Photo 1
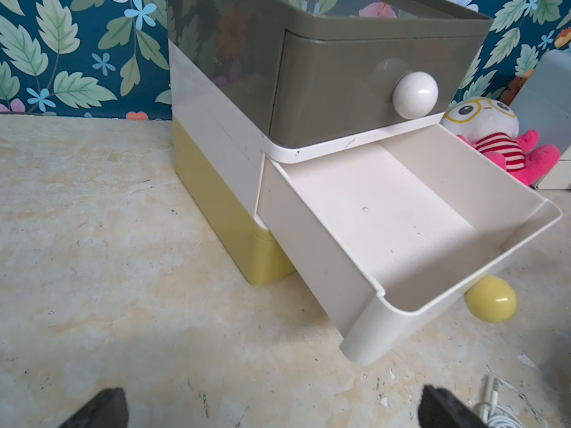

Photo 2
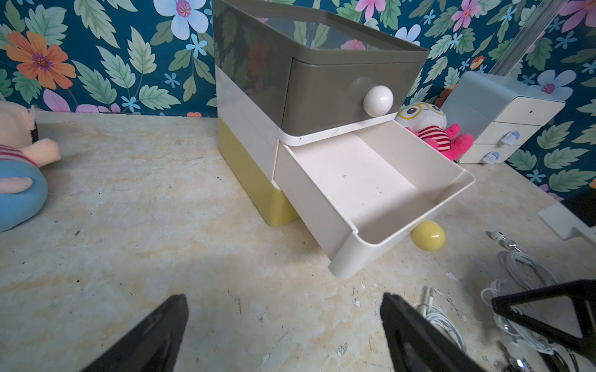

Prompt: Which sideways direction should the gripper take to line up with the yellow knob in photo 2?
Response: right

